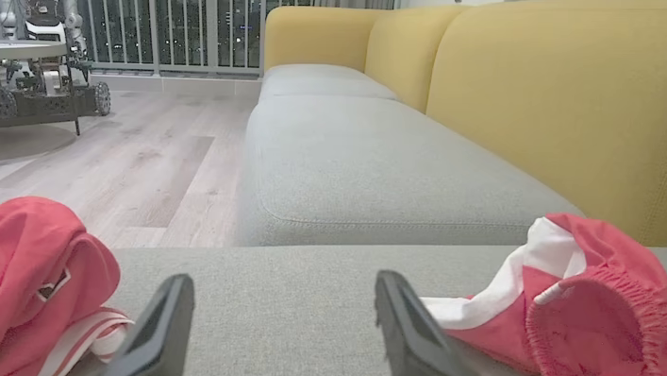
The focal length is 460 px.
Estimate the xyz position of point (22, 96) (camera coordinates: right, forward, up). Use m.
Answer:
(-1.764, 2.454, 0.523)

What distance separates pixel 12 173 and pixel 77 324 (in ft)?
5.995

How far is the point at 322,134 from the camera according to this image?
3.424 feet

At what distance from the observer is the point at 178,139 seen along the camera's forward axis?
2.349m

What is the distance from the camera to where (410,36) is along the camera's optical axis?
76.93 inches

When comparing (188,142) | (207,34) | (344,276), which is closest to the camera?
(344,276)

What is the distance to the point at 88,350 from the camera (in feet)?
0.985

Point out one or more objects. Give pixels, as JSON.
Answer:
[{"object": "shorts", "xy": [631, 358]}]

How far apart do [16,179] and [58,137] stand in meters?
0.687

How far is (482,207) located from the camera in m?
0.738

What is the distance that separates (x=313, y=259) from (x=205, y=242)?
89.5cm

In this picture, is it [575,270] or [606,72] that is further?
[606,72]

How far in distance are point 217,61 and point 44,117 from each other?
5.724 feet

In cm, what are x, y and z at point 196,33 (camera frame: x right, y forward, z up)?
(-113.1, 377.0, 126.8)

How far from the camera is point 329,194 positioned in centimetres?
73.1

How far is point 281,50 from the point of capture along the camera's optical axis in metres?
2.867

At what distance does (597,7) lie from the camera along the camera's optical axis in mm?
937

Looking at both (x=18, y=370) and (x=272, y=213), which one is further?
(x=272, y=213)
